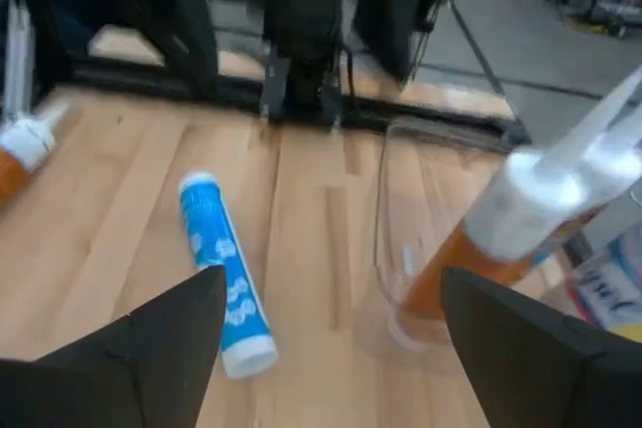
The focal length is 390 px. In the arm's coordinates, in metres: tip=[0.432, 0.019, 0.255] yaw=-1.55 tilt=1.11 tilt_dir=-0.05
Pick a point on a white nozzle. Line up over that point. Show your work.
White nozzle: at (566, 152)
Spot straight below the gripper: below the picture
Gap right in the picture ~ 0.144 m
Gap up in the picture ~ 0.112 m
Picture right, in the arm's axes = (cos(yaw), sin(yaw)) = (cos(-1.55), sin(-1.55)) = (0.021, -1.000)
Picture up, in the arm's axes = (-sin(yaw), cos(yaw)) = (1.000, 0.021)
Move = gap right * picture right + gap up * picture up = 0.144 * (0.021, -1.000) + 0.112 * (1.000, 0.021) = (0.115, -0.142) m
Target = tip + move = (0.432, 0.019) + (0.115, -0.142) = (0.547, -0.123) m
Distance to move = sqrt(0.115**2 + (-0.142)**2) = 0.183 m
Lined up before moving (within 0.02 m)? 0.183 >= 0.02, so no
